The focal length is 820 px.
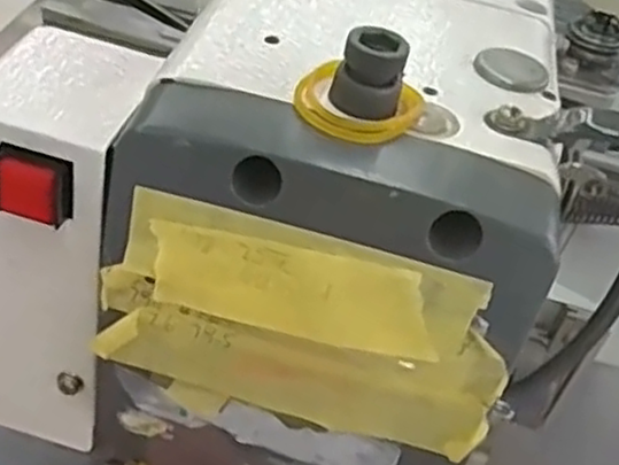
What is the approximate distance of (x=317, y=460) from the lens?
0.784 ft

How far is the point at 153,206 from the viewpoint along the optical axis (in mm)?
201

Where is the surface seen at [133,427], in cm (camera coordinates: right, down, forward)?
(-5.3, 5.9, 24.4)

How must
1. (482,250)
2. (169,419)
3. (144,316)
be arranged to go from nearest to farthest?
(482,250) < (144,316) < (169,419)

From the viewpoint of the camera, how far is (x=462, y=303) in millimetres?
200

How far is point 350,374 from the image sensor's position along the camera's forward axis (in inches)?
8.51

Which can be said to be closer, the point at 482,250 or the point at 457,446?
the point at 482,250

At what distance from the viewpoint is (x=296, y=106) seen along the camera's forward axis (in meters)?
0.206

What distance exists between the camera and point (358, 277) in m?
0.200

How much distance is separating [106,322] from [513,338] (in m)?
0.107

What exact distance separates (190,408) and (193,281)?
1.85 inches

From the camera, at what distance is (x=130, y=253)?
207 mm

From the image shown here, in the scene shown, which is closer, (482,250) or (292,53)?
(482,250)

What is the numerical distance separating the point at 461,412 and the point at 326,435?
0.129 ft

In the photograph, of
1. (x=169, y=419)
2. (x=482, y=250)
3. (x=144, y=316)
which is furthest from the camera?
(x=169, y=419)

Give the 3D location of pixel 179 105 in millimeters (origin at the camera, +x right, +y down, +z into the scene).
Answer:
(-32, -32, 203)

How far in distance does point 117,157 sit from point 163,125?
1.4cm

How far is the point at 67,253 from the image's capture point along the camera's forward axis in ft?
0.724

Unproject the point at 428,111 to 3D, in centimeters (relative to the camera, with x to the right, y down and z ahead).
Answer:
(3.1, -3.1, 21.3)

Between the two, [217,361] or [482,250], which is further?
[217,361]

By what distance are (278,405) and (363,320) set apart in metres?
0.043

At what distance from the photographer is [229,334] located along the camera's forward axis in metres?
0.216
